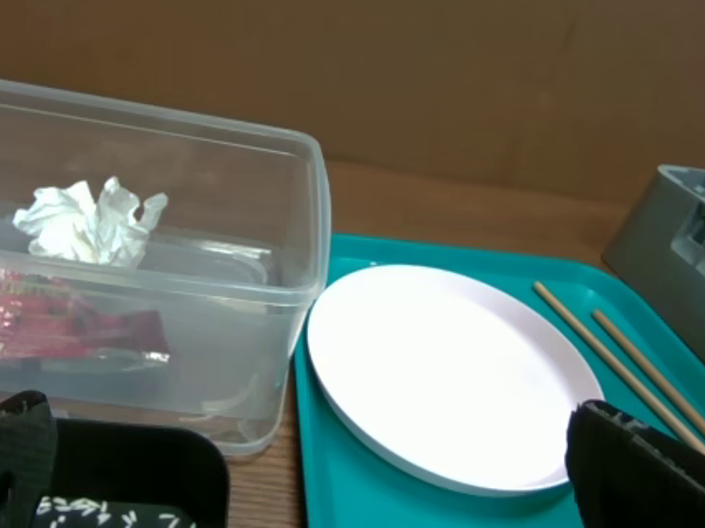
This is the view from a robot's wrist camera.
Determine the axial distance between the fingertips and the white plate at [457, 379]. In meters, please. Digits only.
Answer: 0.193
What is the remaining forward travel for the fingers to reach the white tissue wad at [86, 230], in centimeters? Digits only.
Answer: 22.5
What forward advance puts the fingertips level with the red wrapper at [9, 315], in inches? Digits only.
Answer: 5.3
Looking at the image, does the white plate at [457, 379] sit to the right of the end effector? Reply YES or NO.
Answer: YES
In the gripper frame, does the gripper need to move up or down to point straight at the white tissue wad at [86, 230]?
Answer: down
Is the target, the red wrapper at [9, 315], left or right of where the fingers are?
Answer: left
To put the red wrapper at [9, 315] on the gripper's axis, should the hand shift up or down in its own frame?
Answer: down
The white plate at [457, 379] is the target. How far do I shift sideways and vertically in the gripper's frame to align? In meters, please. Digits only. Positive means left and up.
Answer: [-0.090, -0.160]
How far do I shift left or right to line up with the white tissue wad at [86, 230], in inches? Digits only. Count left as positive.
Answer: +5.5
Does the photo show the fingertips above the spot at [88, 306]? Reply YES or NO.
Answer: NO
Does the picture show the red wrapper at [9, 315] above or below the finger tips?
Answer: above
